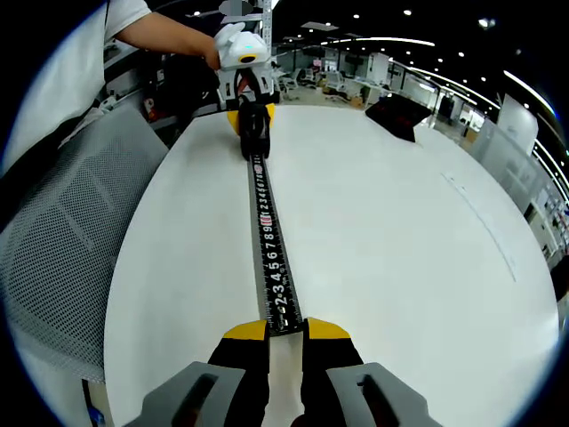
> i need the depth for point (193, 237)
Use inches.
7
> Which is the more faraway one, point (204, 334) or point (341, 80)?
point (341, 80)
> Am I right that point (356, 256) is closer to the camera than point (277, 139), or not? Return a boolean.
True
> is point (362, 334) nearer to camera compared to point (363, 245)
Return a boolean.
True
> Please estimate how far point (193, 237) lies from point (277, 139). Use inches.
10
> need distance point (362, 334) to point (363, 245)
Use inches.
3
